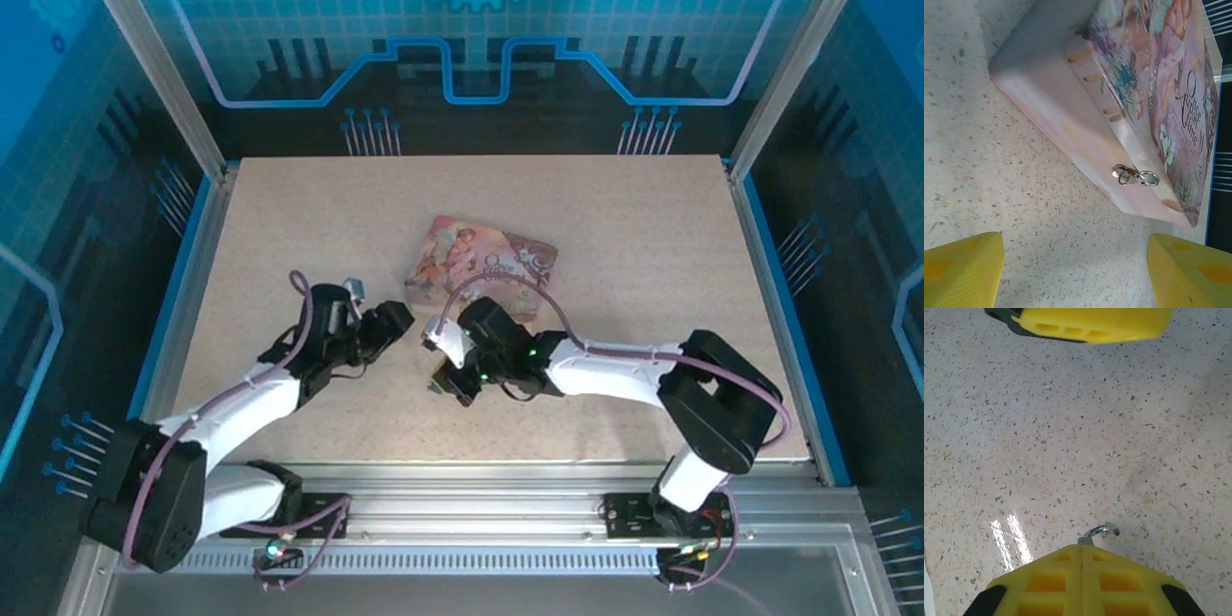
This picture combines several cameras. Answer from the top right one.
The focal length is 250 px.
Q1. How much space is there between your fingertips and the pink tin box at (1059, 96)? Use cm. No need to be exact. Digits only.
A1. 9

